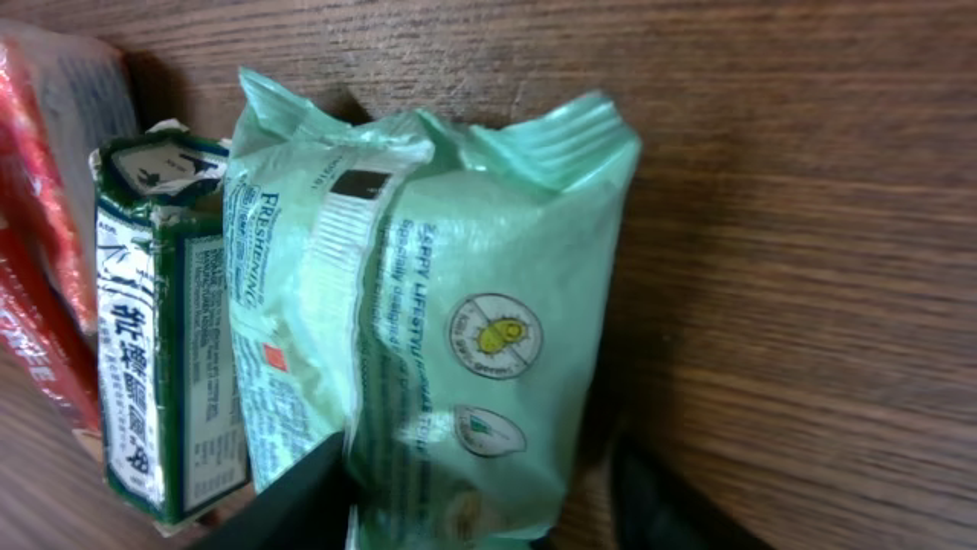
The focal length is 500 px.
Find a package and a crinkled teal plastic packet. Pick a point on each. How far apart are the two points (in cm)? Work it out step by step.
Package: pixel (66, 106), depth ≈ 11.4 cm
Crinkled teal plastic packet: pixel (432, 358), depth ≈ 7.4 cm
Gap in the image plane ≈ 10.3 cm
Depth gap = 11.4 − 7.4 = 4.0 cm
Straight-line distance = √(gap in the image plane² + depth gap²) = √(10.3² + 4.0²) = 11.0 cm
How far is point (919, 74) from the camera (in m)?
0.064
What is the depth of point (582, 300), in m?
0.072
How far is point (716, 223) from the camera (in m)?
0.079
